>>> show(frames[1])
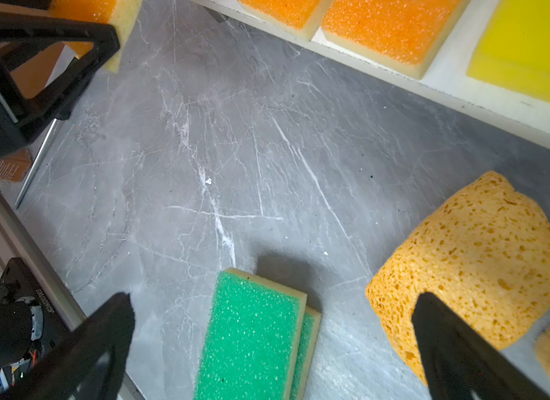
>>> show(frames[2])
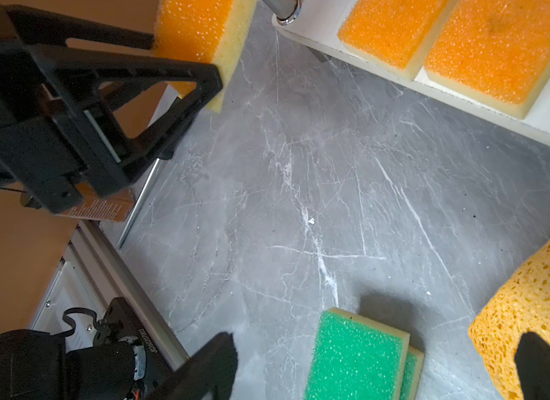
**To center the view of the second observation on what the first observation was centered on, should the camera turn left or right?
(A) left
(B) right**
B

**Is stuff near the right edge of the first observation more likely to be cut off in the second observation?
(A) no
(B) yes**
B

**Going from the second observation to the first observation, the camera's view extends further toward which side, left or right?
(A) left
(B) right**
B

